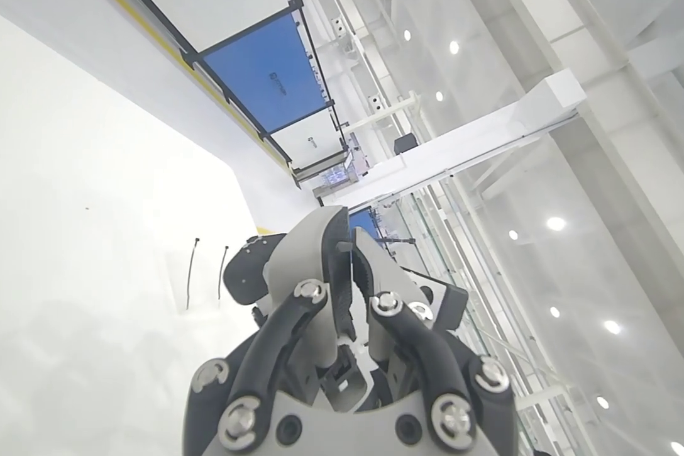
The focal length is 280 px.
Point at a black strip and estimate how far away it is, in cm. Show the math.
Pixel: (296, 2)
Edge pixels: (203, 57), (301, 0)
Apparent size = sqrt((301 - 203)^2 + (57 - 0)^2) = 113 px
Physical size: about 79.9 cm
Depth = focal length * physical size / apparent size = 280 * 79.9 / 113 = 198.0 cm
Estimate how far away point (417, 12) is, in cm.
415.5
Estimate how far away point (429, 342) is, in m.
0.08
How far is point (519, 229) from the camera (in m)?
4.01
